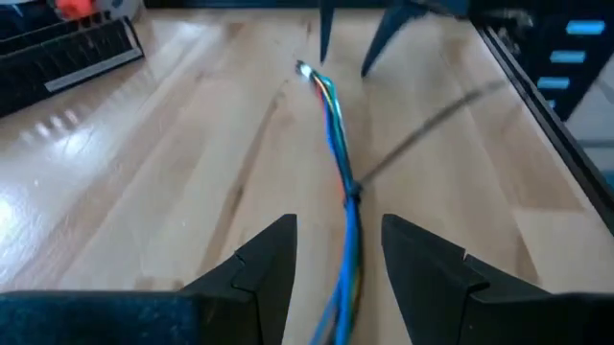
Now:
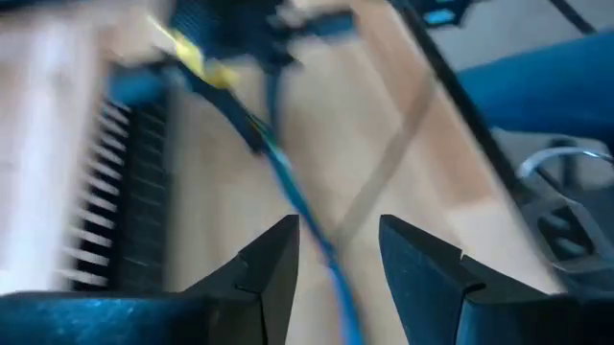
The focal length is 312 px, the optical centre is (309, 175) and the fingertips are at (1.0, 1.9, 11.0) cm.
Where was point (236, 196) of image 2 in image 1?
[282, 138]
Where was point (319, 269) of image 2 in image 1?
[339, 209]
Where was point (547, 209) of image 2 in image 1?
out of view
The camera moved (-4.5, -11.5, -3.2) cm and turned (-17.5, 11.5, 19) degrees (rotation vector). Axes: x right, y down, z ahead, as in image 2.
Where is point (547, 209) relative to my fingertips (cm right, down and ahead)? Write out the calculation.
In image 1: out of view, so can't triangulate
Depth: about 23.1 cm
Right of the camera: about 17.9 cm
Down from the camera: about 2.6 cm
Offset = (right, down, depth) - fingertips = (17.9, 2.6, 23.1) - (1.0, 1.9, 11.0) = (16.9, 0.7, 12.1) cm
Would closing now pinch that exact spot? no
